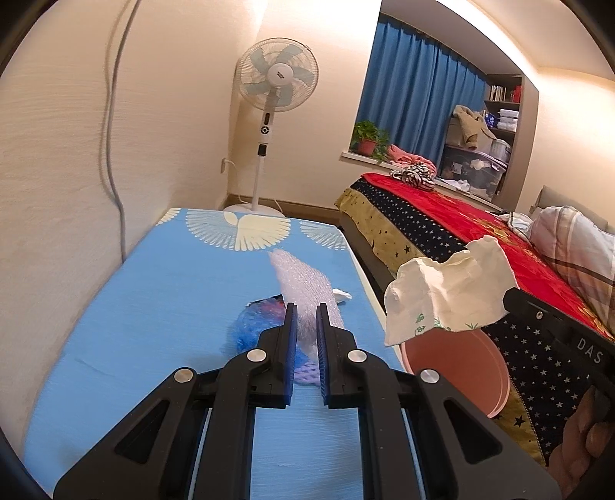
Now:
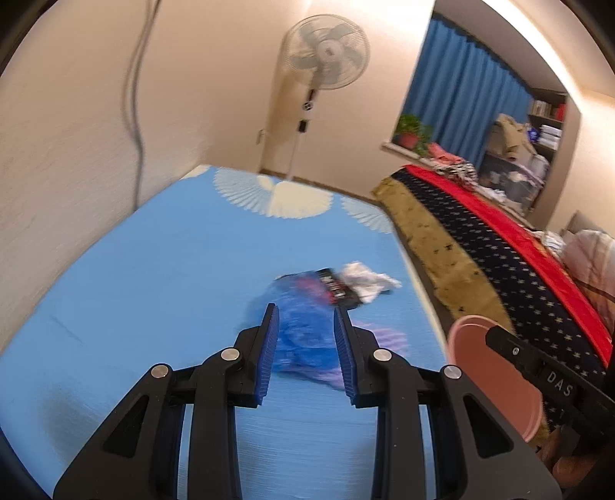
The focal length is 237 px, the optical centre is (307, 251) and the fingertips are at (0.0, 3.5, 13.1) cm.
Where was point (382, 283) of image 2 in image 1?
[337, 297]
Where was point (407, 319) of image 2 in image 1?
[362, 325]
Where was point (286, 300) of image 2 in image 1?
[253, 323]
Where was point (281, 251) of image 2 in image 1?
[250, 281]
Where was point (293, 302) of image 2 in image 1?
[259, 324]
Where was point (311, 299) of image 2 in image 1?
[273, 319]
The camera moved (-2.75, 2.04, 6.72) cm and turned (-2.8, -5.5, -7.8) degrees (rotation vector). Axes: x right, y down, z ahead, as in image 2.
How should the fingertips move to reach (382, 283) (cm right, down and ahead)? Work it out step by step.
Same point in image 1: (337, 297)
Lens distortion: too large to triangulate
Depth ~ 30.4 cm
Right of the camera ~ 10.0 cm
Down from the camera ~ 4.3 cm
From the fingertips = (right, down, depth) - fingertips = (10.0, 4.3, 30.4) - (0.0, 3.5, 13.1) = (10.0, 0.8, 17.3) cm
Between the fingers? no
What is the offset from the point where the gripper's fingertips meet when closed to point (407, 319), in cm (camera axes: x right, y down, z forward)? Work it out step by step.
Same point in image 1: (362, 325)
Lens distortion: too large to triangulate
Depth ~ 27.4 cm
Right of the camera ~ 12.7 cm
Down from the camera ~ 8.6 cm
From the fingertips = (right, down, depth) - fingertips = (12.7, 8.6, 27.4) - (0.0, 3.5, 13.1) = (12.7, 5.1, 14.3) cm
Between the fingers? no
